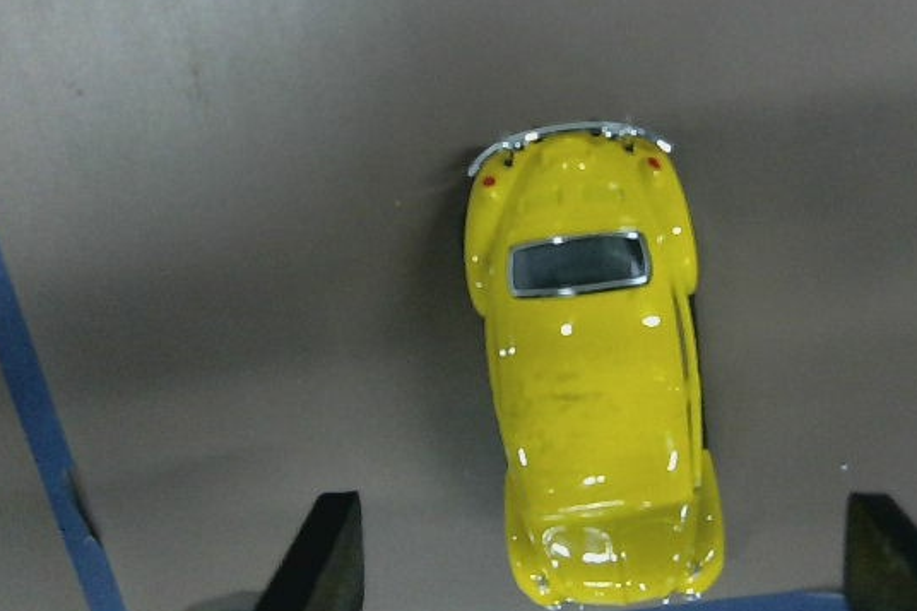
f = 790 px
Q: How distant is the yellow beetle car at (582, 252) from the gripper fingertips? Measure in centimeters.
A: 5.4
